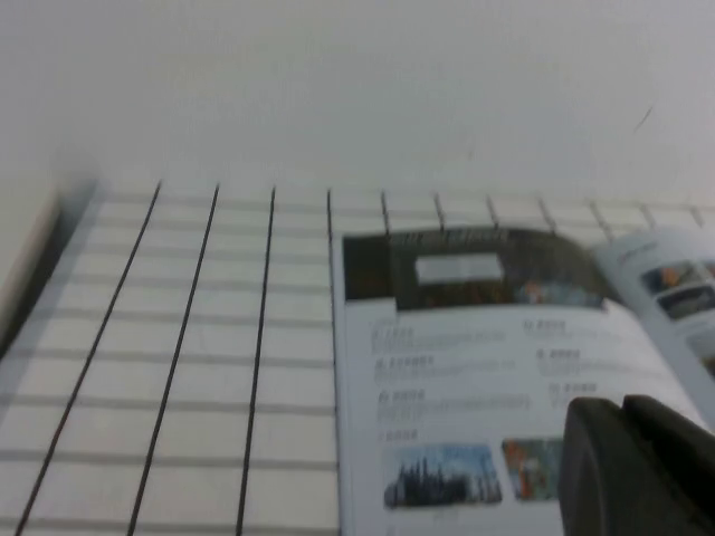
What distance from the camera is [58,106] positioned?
1.575 feet

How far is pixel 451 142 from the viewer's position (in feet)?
1.69

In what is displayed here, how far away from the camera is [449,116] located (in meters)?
0.50

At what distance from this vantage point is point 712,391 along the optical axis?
15.08 inches

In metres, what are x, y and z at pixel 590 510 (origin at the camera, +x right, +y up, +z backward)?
(0.033, -0.032, -0.094)

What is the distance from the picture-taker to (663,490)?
8.1 centimetres

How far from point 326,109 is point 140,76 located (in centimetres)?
13.1

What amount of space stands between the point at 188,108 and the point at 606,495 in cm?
45.4

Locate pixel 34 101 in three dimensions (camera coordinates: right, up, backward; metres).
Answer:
(-0.223, 0.123, -0.477)

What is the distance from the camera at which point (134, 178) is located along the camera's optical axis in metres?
0.53

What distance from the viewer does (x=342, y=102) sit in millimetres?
489

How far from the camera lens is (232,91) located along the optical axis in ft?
1.57

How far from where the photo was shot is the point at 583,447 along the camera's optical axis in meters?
0.10

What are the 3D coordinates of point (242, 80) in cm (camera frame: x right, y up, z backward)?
(-7.7, 13.8, -47.5)
